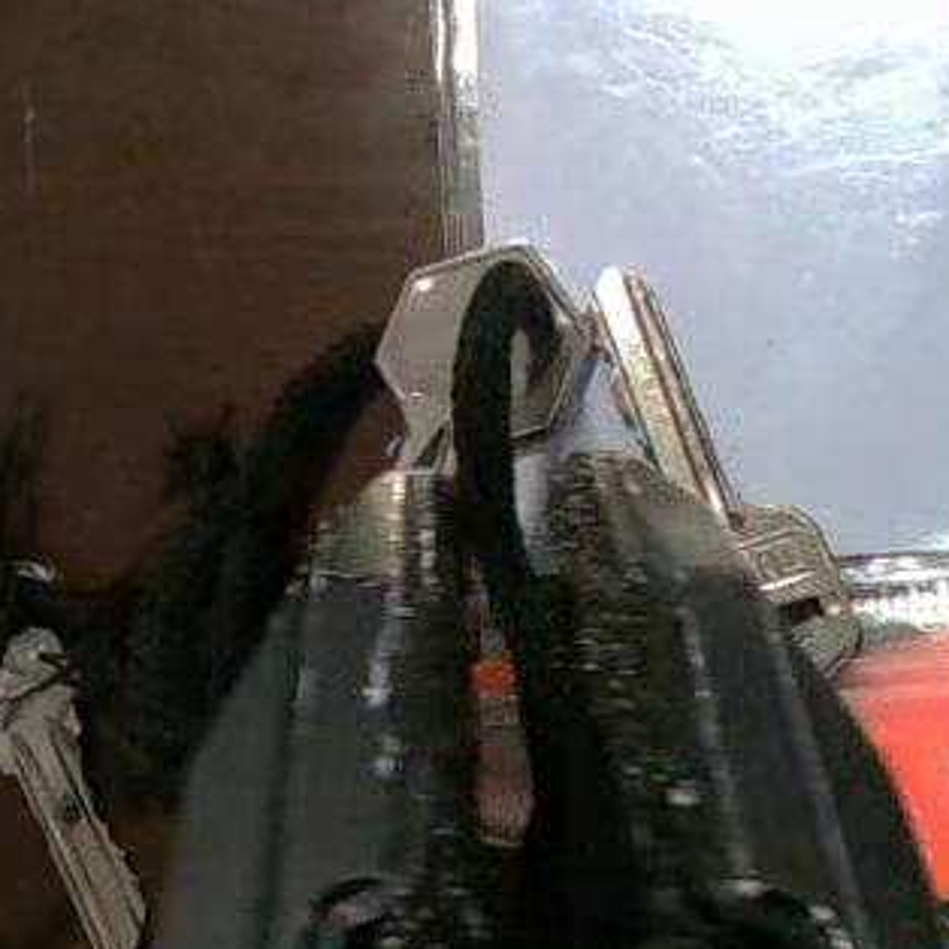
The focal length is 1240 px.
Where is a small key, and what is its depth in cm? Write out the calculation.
Position in the image: (775, 539)
Opposite edges: (595, 296), (848, 653)
Size in the image = sqrt((848 - 595)**2 + (653 - 296)**2) = 438 px
Real size ~ 4.1 cm
Distance from the camera = focal length * real size / size in the image = 1240 * 4.1 / 438 = 11.6 cm
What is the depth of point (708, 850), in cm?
6.3
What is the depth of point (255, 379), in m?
0.143
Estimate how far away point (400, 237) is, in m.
0.139
